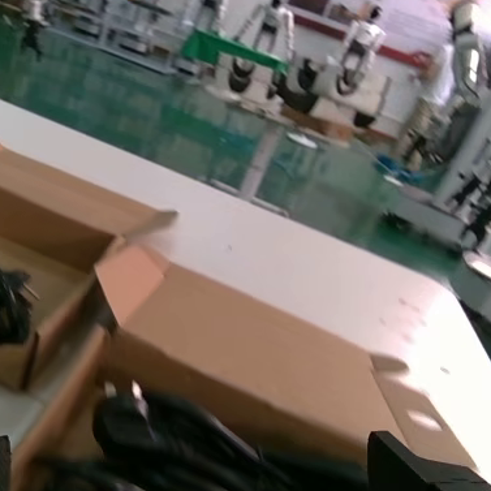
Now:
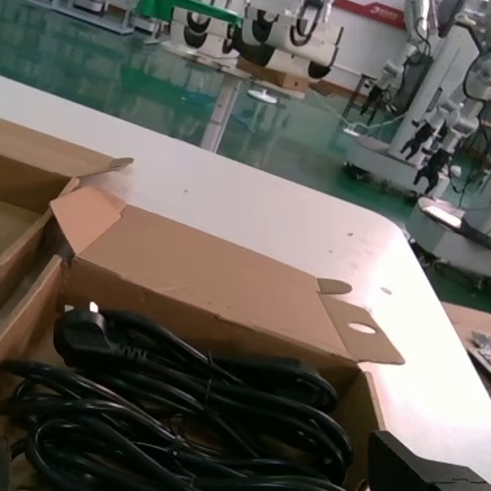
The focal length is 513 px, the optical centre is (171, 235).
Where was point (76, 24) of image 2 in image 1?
[120, 63]
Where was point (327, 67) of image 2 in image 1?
[372, 116]
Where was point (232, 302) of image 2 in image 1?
[283, 385]
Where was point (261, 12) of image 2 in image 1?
[306, 61]
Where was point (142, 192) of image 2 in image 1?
[185, 247]
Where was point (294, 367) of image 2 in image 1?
[355, 473]
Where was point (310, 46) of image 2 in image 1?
[356, 96]
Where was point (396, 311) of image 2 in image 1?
[456, 395]
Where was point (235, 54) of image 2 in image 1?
[278, 100]
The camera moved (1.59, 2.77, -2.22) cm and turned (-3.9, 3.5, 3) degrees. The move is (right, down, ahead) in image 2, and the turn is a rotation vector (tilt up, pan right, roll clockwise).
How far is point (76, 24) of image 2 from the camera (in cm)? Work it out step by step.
In image 1: (120, 63)
Lens distortion: small
With the camera's turn undone = (120, 63) rotated by (3.9, -3.5, -3) degrees = (76, 25)
Shift in y = 25 - 24 = 1 px, too small to triangulate
Estimated depth: about 453.1 cm
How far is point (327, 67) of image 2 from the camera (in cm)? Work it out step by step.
In image 1: (372, 116)
Lens distortion: small
With the camera's turn undone = (372, 116) rotated by (3.9, -3.5, -3) degrees = (333, 72)
Shift in x = 333 - 327 = 6 px, too small to triangulate
Estimated depth: about 168.3 cm
